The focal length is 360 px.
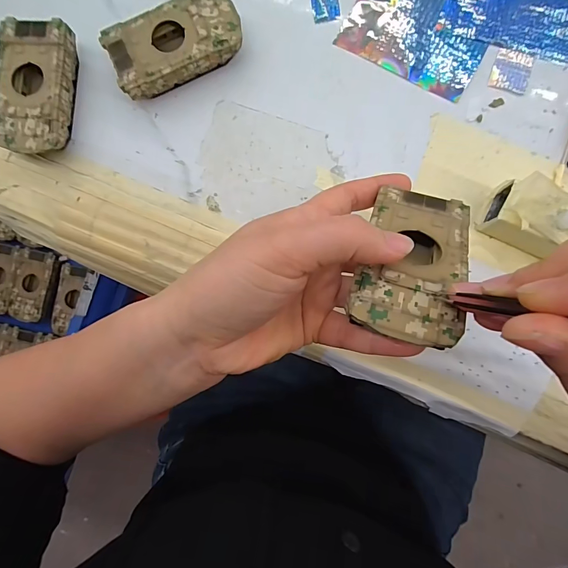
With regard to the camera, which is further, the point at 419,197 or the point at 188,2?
the point at 188,2

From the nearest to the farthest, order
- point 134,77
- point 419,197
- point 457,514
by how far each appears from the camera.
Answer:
point 419,197 < point 134,77 < point 457,514

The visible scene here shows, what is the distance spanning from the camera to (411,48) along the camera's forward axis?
0.282m

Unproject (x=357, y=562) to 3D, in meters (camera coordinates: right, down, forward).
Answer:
(0.040, 0.150, 0.189)

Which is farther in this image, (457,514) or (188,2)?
(457,514)

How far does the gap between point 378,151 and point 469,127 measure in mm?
69

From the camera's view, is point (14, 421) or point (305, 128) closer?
point (14, 421)

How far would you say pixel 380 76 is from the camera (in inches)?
11.10

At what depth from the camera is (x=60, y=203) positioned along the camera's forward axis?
0.951 ft

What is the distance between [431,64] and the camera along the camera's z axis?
0.279 m

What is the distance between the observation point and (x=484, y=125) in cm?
27.3

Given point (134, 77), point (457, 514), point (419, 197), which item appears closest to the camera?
point (419, 197)

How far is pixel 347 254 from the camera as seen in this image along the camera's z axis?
147 millimetres

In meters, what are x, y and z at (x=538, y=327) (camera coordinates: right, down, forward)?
(0.072, 0.012, 0.099)

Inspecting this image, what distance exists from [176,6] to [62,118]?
0.117 meters

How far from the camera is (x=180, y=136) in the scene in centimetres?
29.2

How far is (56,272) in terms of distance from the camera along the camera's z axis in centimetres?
50.5

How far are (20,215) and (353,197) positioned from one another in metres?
0.267

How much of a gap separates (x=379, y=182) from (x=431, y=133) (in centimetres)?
10.2

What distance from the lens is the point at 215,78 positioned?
0.293 metres

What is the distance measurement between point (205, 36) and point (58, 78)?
11.3 centimetres

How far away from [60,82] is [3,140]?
61 mm

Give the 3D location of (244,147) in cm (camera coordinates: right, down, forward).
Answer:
(-3.0, -10.5, 28.6)
